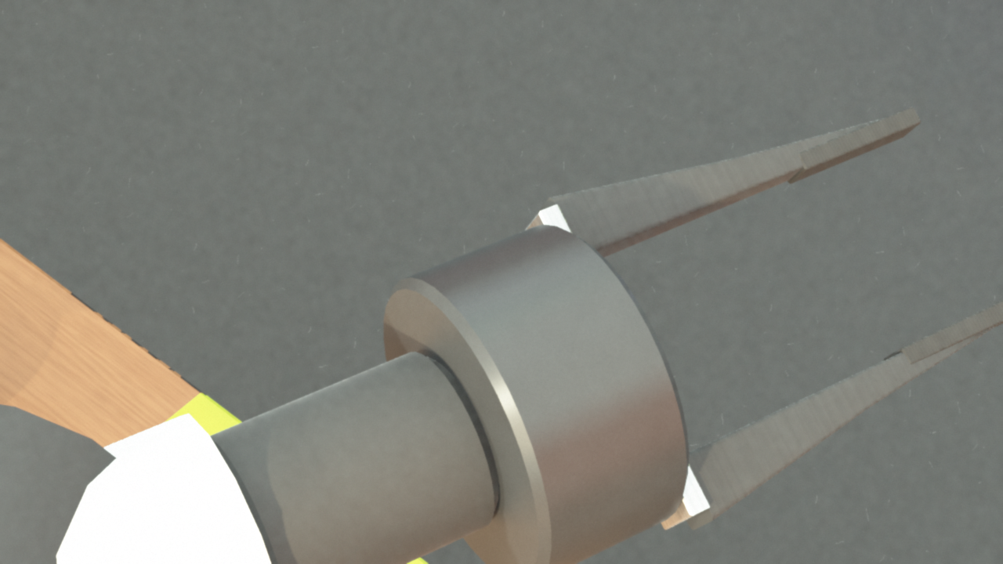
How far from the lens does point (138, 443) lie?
1.320 feet

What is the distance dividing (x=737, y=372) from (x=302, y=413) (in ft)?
4.147

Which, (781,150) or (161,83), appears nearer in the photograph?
(781,150)

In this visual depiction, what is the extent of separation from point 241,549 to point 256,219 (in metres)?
1.389

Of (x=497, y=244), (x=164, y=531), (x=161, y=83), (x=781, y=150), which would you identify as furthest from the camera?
(x=161, y=83)

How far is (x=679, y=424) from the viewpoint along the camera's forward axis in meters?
0.420

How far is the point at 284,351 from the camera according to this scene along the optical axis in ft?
5.417

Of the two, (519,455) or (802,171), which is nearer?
(519,455)

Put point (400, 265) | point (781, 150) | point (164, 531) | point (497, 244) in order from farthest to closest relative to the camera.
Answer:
1. point (400, 265)
2. point (781, 150)
3. point (497, 244)
4. point (164, 531)

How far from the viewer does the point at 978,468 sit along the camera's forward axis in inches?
62.48

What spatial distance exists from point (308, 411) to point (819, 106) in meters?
1.536

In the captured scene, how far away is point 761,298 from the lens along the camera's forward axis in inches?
67.33

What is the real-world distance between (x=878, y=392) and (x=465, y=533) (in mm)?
120

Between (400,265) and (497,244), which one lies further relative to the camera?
(400,265)

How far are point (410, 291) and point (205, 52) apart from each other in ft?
5.034

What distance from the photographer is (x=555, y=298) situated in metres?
0.417

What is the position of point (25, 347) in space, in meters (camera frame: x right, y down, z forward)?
(-0.189, 0.026, 0.706)

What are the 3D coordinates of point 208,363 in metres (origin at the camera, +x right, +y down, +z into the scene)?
(-0.270, 0.075, 1.639)

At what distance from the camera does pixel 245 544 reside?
15.27 inches

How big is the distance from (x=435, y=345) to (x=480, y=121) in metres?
1.440

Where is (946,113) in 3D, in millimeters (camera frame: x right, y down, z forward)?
(472, -179, 1887)

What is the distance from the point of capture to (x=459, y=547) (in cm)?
151.7

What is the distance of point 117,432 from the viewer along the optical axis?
681mm
